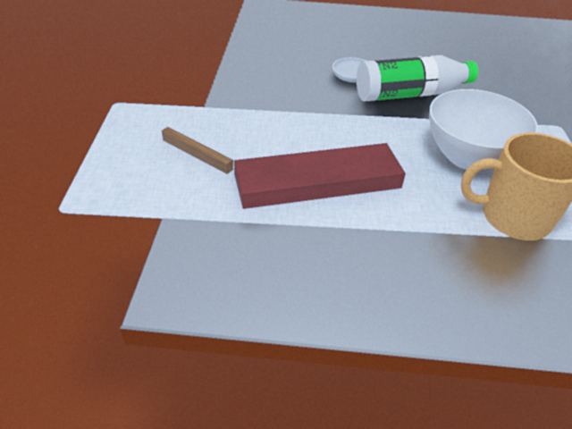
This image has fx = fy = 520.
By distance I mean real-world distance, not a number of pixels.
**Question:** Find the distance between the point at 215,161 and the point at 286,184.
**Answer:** 9.7 cm

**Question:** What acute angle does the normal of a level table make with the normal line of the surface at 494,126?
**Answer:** 56 deg

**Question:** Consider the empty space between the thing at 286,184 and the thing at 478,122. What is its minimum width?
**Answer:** 5.1 cm

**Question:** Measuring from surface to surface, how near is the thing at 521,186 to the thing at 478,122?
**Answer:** 0.5 cm

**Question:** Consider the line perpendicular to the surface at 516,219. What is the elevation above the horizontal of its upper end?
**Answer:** 3 deg

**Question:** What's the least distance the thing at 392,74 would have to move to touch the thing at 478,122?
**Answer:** 7.2 cm

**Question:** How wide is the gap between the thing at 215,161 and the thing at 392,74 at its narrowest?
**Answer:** 22.2 cm

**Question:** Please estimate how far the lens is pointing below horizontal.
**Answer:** 44 deg

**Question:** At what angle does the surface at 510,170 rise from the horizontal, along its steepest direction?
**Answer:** 90 deg

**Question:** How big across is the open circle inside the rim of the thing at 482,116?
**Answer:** 11.6 cm

